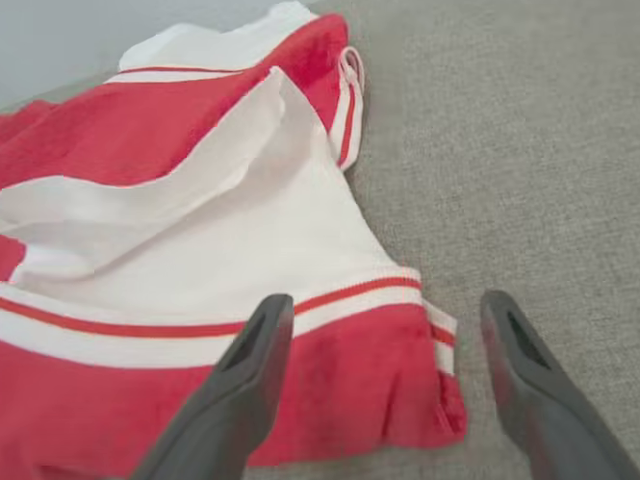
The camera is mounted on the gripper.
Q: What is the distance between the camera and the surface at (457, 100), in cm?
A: Around 20.9 cm.
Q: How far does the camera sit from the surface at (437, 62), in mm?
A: It's roughly 236 mm from the lens.
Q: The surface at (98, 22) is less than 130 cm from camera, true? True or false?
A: true
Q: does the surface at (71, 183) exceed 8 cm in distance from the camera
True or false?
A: true
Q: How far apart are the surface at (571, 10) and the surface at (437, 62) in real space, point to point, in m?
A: Straight line: 0.076 m.
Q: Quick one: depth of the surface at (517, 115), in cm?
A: Estimated at 18.9 cm.
